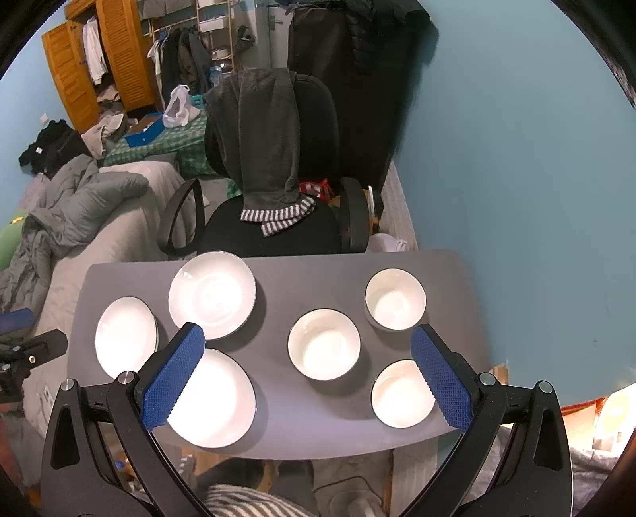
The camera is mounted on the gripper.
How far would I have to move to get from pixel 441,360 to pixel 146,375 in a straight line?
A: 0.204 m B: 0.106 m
B
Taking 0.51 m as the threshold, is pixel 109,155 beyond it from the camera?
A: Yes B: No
A
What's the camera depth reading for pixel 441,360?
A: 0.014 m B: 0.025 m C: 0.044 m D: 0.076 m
D
